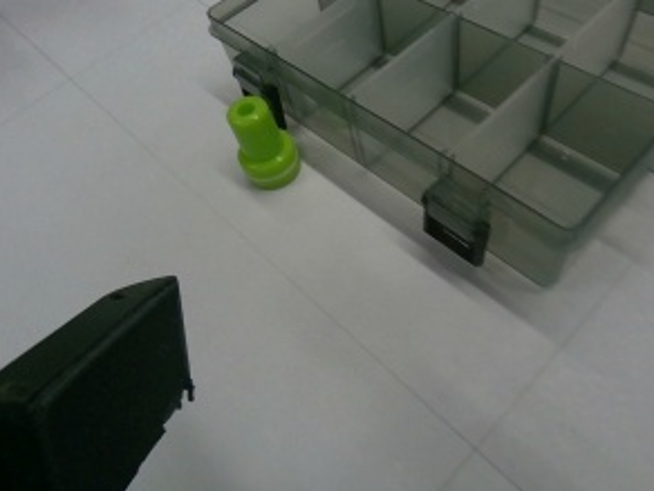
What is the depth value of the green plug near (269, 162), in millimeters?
~213 mm
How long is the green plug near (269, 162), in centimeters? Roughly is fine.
~4 cm
